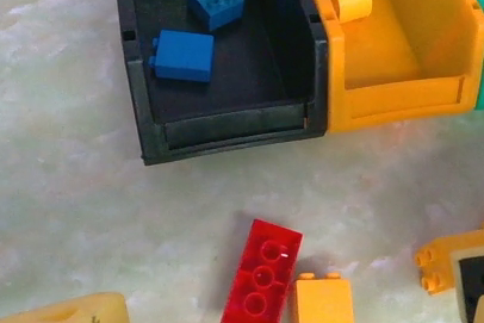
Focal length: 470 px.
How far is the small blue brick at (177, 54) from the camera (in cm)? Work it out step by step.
True size ≈ 3.9 cm
Endpoints: (156, 53), (211, 58)
Apparent size = sqrt((211 - 156)^2 + (58 - 53)^2) = 55 px
Depth = focal length * true size / apparent size = 470 * 3.9 / 55 = 33.3 cm
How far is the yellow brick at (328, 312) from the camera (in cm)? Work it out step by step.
True size ≈ 3.5 cm
Endpoints: (291, 313), (352, 312)
Apparent size = sqrt((352 - 291)^2 + (313 - 312)^2) = 61 px
Depth = focal length * true size / apparent size = 470 * 3.5 / 61 = 27.0 cm
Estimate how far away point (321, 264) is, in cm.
30.7
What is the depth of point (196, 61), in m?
0.33
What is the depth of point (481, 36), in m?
0.33
